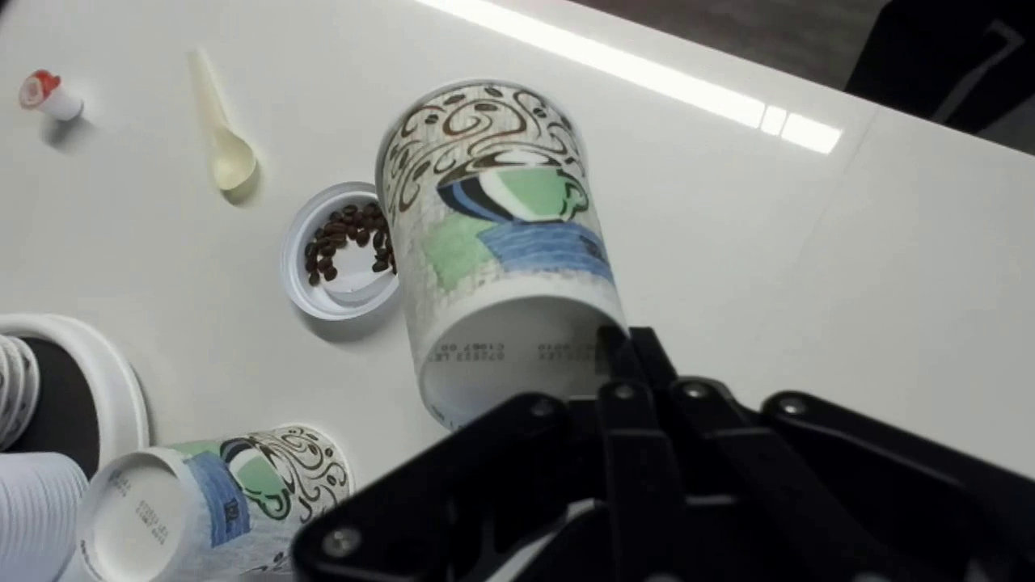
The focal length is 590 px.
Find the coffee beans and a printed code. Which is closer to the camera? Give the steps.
Coffee beans: at (335, 230), depth ≈ 40.0 cm
Printed code: at (469, 351), depth ≈ 16.4 cm
Compare the depths: 16.4 < 40.0
Closer to the camera: printed code
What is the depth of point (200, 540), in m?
0.257
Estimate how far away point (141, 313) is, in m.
0.434
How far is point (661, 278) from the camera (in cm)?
34.3
